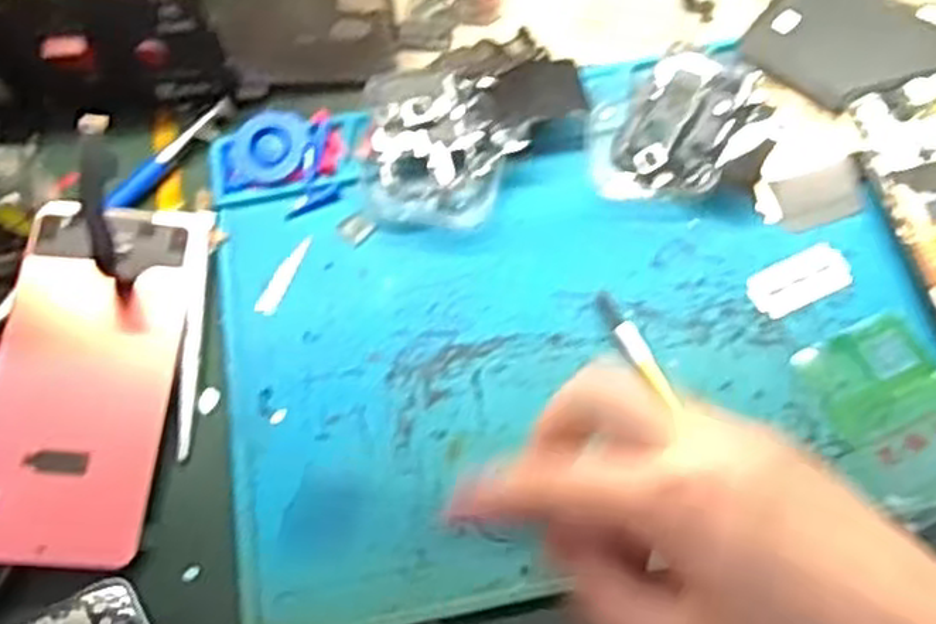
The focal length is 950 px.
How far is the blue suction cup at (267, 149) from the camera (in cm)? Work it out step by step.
Edge pixels: (224, 144), (309, 144)
True span across the view: about 4.1 cm
Span in pixels = 309 - 224 = 85 px
Distance = focal length * true span / span in pixels = 950 * 4.1 / 85 = 45.8 cm
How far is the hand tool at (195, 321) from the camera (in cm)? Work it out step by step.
Edge pixels: (204, 209), (188, 458)
True span across the view: about 11.0 cm
Span in pixels = sqrt((204 - 188)^2 + (458 - 209)^2) = 250 px
Distance = focal length * true span / span in pixels = 950 * 11.0 / 250 = 41.8 cm
